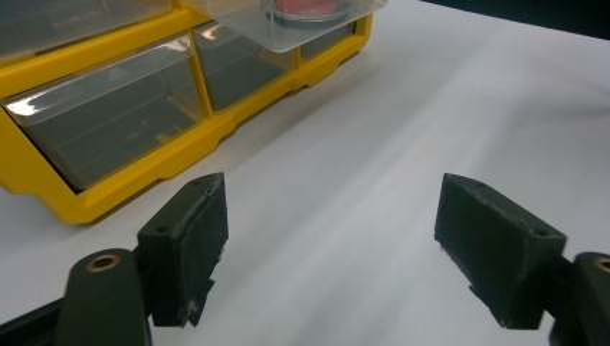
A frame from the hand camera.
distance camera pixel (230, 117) roughly 11.7 inches
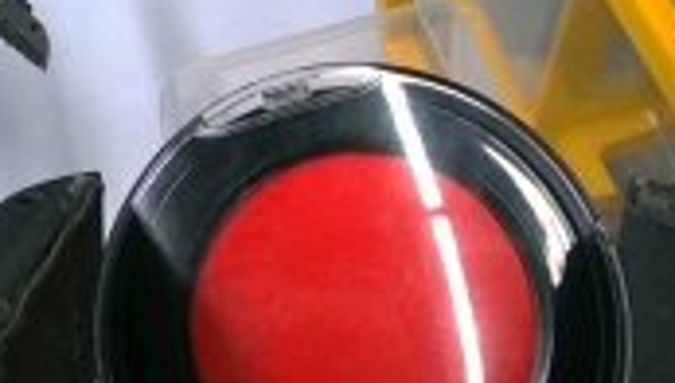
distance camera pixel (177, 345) roughly 3.5 inches
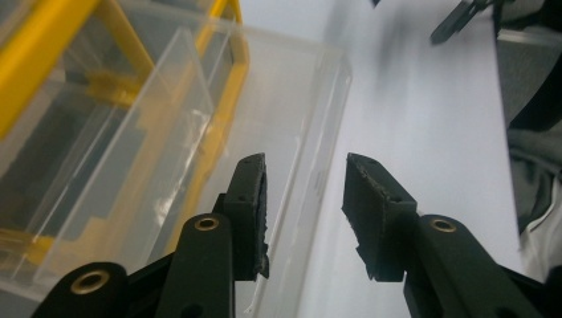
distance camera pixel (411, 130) roughly 13.1 inches
